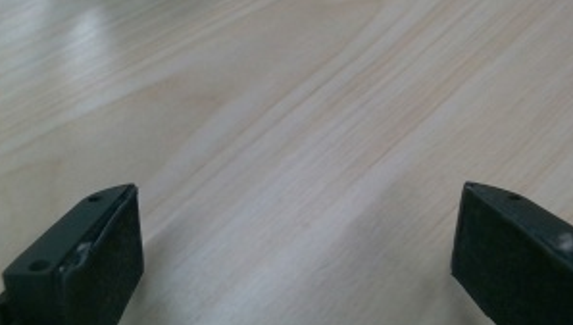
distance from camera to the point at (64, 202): 4.4 inches
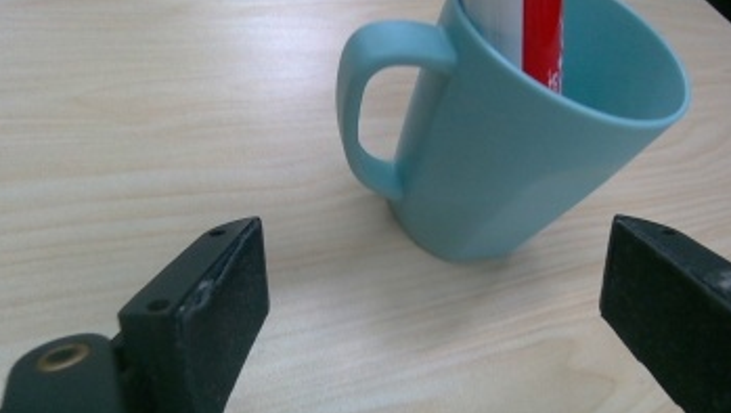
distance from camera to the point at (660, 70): 6.2 inches
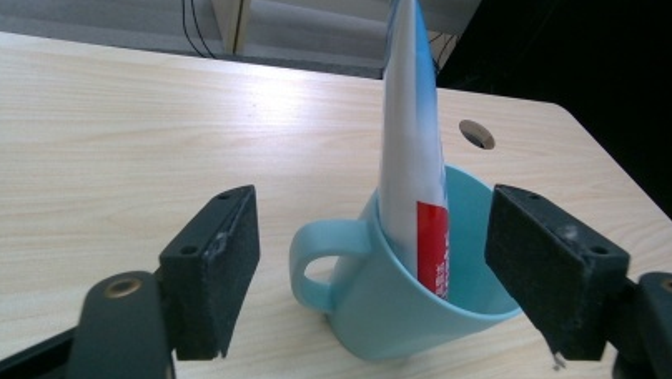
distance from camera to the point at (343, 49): 70.4 inches
